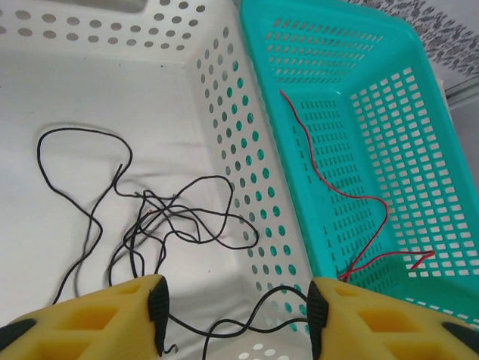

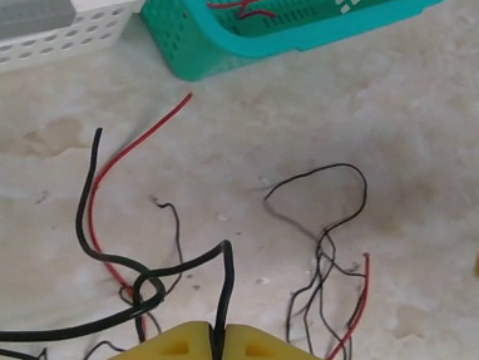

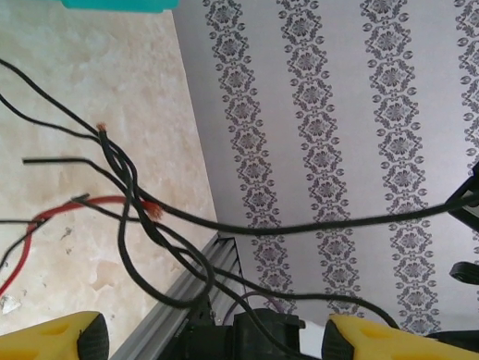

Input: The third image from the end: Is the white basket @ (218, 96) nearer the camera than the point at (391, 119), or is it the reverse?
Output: The white basket @ (218, 96)
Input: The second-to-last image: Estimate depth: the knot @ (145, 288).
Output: ~12.5 inches
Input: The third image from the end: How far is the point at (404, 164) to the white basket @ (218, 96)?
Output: ~10.0 inches
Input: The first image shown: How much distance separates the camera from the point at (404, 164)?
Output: ~14.6 inches
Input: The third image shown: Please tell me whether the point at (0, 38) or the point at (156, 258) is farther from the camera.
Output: The point at (156, 258)
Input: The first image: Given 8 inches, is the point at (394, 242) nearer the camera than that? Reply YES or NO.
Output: NO
